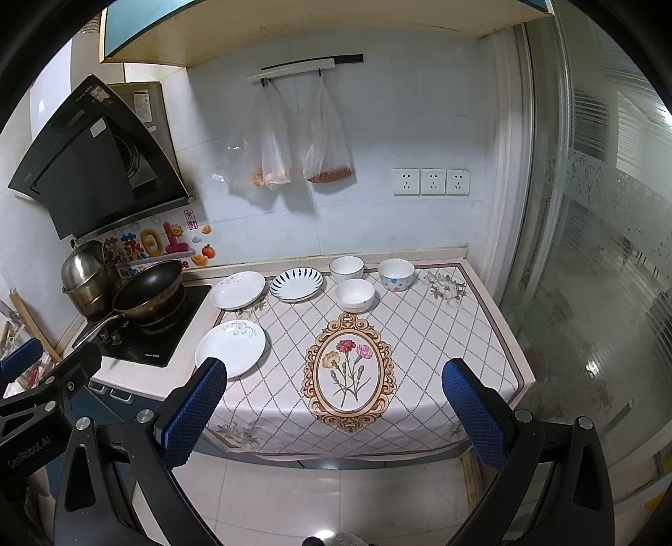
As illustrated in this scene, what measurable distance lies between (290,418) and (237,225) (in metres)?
0.661

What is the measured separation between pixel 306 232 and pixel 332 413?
23.42 inches

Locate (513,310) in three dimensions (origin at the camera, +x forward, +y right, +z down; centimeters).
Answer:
(73.1, 61.3, 8.7)

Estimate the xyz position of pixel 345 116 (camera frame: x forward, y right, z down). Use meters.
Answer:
(0.633, 0.031, -0.482)

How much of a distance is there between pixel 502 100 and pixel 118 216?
1.377 m

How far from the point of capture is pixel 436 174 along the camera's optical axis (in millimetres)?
725

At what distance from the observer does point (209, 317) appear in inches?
31.05

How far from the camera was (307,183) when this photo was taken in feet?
2.515

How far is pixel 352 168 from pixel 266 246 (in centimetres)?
41.4

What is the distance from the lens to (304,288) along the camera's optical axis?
0.859m

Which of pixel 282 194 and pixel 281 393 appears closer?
pixel 281 393

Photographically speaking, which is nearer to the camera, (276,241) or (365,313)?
(365,313)

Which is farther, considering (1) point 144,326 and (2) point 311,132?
(1) point 144,326

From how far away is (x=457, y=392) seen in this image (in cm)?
9.7

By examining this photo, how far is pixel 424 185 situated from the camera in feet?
2.467

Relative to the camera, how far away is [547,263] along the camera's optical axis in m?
0.543

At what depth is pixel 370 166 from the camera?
2.380 feet
